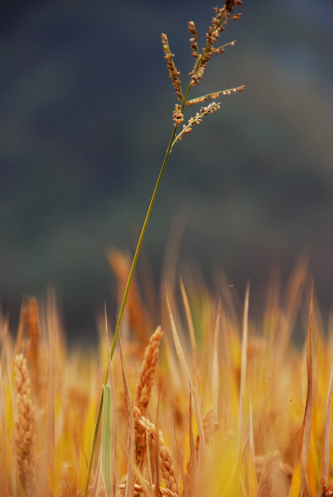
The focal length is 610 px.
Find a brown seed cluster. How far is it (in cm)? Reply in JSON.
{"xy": [145, 392], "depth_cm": 54.5}
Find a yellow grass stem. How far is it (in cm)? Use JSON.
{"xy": [177, 88], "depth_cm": 49.1}
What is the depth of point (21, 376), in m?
0.538
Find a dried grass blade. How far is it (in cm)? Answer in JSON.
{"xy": [188, 377], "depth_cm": 53.1}
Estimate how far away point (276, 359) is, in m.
0.745
